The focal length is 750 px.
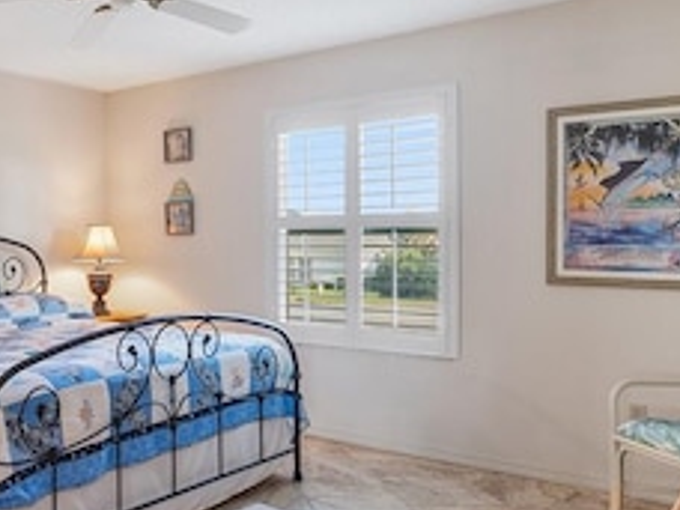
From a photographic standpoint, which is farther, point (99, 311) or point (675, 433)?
point (99, 311)

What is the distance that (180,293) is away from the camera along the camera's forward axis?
5436mm

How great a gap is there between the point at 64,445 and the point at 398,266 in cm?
249

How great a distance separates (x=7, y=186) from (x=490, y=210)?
126 inches

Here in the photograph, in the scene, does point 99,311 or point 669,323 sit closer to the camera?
point 669,323

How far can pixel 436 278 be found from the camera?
4558mm

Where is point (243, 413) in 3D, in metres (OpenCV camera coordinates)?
(-0.52, 0.79, 3.74)

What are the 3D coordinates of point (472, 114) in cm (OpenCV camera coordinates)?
(66, -78, 441)

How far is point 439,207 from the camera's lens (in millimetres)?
4533

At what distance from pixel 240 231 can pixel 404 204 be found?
1.18m

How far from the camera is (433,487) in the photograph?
4.08 metres

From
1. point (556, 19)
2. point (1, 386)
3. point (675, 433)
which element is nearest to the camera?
point (1, 386)

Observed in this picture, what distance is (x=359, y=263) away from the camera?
4815 millimetres

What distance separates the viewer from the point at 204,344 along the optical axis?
3.64 meters

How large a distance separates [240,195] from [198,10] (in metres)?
2.19

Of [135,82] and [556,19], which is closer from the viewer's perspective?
[556,19]

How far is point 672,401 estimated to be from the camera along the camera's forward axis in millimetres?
3980

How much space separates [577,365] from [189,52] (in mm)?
2862

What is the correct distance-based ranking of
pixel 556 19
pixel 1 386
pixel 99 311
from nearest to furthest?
pixel 1 386 → pixel 556 19 → pixel 99 311

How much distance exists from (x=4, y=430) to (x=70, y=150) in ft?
11.3

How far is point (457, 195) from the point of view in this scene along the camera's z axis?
14.6 ft

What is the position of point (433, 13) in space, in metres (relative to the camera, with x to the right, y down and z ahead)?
(0.44, -1.30, 4.23)

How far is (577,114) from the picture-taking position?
4.13 meters
